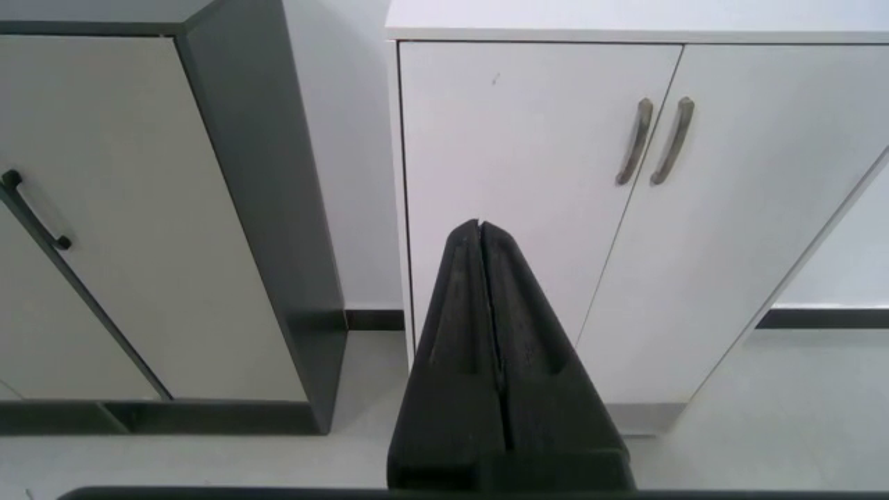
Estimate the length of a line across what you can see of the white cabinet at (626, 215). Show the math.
Actual span ≈ 48.4 cm
Edge pixels: (400, 215), (839, 215)
Apparent span = 839 − 400 = 439 px
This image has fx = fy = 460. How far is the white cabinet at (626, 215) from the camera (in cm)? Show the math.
Depth = focal length × actual span ÷ apparent span = 460 × 48.4 ÷ 439 = 50.7 cm
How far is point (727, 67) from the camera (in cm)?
38.7
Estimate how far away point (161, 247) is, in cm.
53.2
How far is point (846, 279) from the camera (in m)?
1.024
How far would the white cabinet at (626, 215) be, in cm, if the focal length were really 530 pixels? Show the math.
Depth = focal length × actual span ÷ apparent span = 530 × 48.4 ÷ 439 = 58.4 cm
